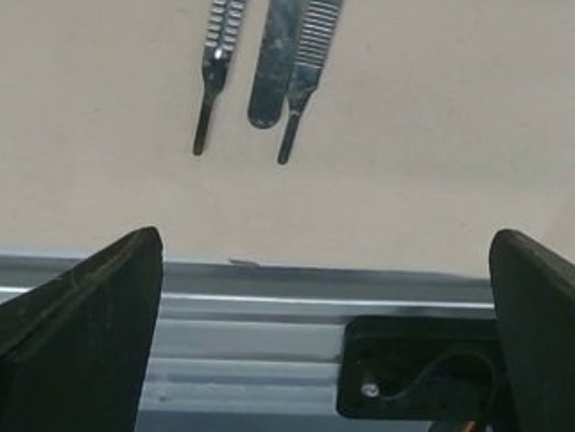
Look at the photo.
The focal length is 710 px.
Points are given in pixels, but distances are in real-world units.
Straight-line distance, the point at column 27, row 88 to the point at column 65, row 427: 161 millimeters.
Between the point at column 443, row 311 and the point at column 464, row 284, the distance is 19 millimeters.
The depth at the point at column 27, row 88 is 234 millimeters.
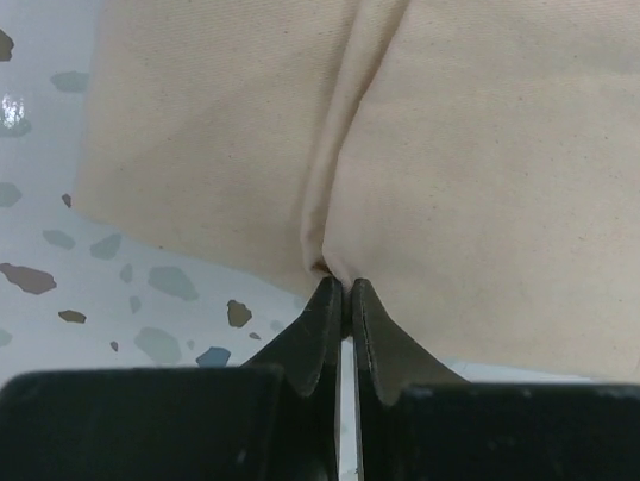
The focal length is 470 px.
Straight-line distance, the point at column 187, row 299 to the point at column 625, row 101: 177 millimeters.
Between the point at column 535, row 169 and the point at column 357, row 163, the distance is 61 millimeters.
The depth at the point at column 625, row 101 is 144 millimeters.
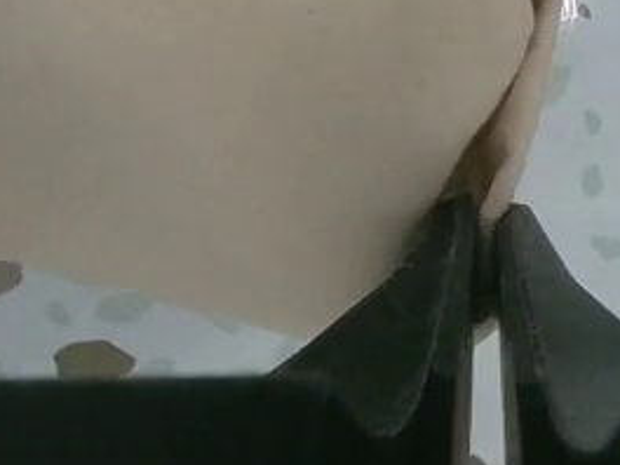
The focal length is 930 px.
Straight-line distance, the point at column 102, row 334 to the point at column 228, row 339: 35 millimeters.
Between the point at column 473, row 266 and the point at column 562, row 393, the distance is 40 millimeters.
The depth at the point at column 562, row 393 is 76 millimeters.
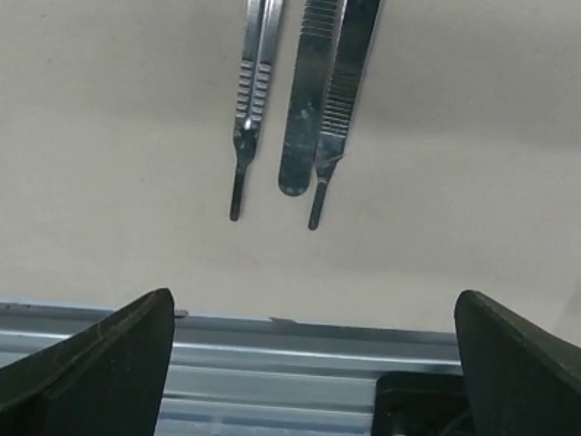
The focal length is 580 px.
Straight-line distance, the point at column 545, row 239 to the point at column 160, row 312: 147 millimeters.
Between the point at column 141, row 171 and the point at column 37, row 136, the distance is 38 millimeters.
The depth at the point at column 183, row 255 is 239 millimeters.
